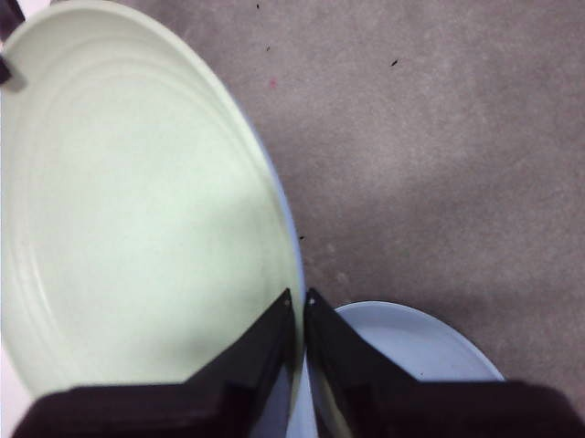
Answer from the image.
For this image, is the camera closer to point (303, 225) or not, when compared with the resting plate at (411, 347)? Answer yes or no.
No.
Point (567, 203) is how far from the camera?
About 24.8 cm.
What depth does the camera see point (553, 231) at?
About 25.2 cm.
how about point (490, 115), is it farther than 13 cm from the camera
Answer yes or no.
Yes.
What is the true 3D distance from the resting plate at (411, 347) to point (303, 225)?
About 13.8 cm.
